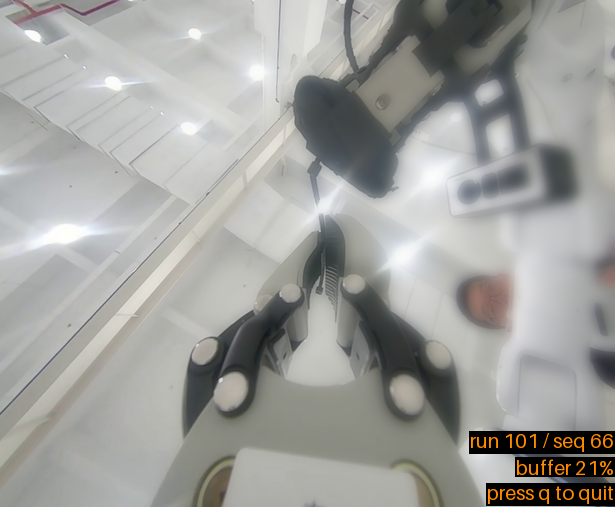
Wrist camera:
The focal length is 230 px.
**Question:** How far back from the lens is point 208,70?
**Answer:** 4.33 m

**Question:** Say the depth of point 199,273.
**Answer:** 4.77 m

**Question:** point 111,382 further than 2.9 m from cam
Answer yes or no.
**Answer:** yes

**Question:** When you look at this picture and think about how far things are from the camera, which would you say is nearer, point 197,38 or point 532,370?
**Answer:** point 532,370

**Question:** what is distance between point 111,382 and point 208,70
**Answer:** 5.78 m

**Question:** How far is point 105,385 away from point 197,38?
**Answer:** 6.31 m

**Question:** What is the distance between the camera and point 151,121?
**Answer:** 4.09 m

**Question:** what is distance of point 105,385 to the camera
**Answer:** 4.09 m

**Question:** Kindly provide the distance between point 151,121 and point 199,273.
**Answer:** 2.92 m

